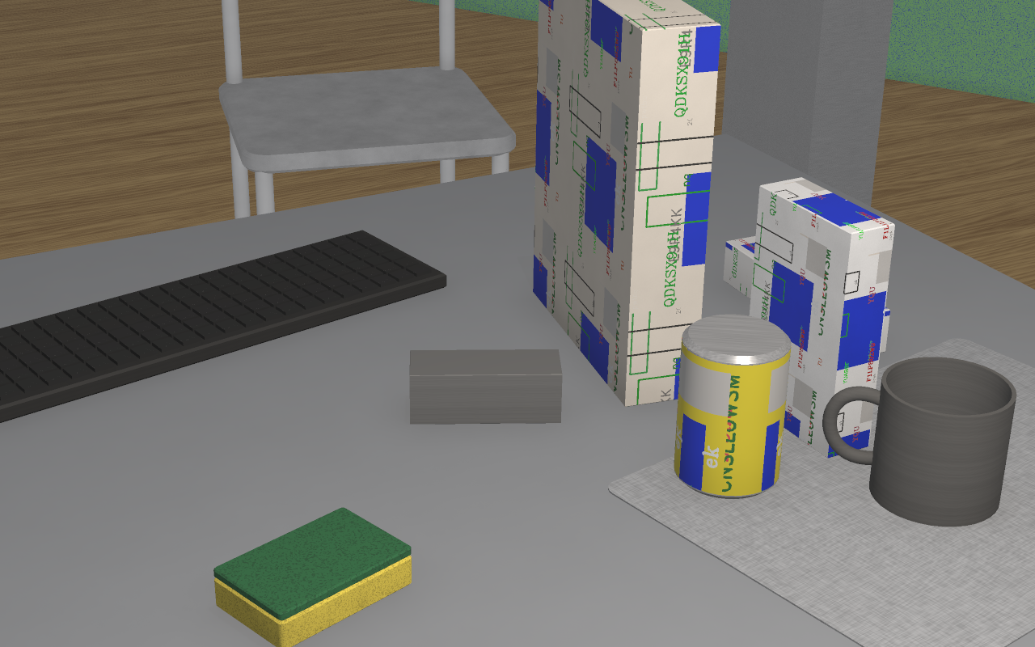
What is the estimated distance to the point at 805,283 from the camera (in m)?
1.195

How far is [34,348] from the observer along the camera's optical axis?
1.329m

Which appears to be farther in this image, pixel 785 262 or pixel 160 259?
pixel 160 259

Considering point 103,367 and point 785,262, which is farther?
point 103,367

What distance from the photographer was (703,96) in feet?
3.916

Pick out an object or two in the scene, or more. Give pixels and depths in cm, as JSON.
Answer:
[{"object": "keyboard", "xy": [200, 319], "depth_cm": 137.5}, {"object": "mug", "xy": [933, 446], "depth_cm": 110.9}]

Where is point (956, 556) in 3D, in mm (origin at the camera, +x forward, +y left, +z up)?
(1100, -287, -152)

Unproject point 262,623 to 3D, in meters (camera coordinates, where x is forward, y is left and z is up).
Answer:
(1.002, 0.152, -0.178)

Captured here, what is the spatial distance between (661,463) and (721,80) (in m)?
3.456

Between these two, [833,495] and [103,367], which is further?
[103,367]

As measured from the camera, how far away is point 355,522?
1076 millimetres

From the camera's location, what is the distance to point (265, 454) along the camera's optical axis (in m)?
1.210

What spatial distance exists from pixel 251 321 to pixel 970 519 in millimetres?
590

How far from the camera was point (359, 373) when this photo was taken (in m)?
1.329

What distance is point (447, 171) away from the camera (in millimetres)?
3093

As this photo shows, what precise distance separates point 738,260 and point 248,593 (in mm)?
626

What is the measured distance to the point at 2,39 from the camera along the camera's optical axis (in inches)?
189.41

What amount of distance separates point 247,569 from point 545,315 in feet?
1.553
